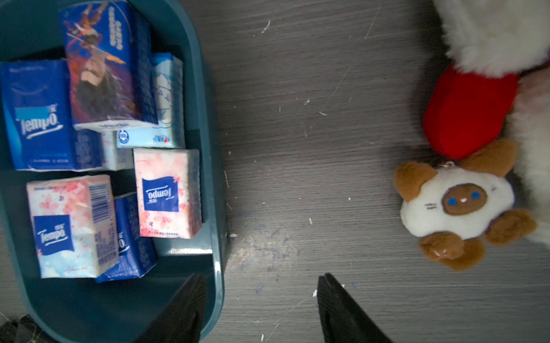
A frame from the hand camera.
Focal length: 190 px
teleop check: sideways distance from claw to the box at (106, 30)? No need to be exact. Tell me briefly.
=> Just about 0.11 meters to the left.
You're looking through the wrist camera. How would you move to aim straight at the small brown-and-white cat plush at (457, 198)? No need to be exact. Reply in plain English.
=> 0.15 meters to the right and 0.01 meters up in the gripper's frame.
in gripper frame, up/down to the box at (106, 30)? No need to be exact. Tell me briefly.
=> Estimate: 0.11 meters up.
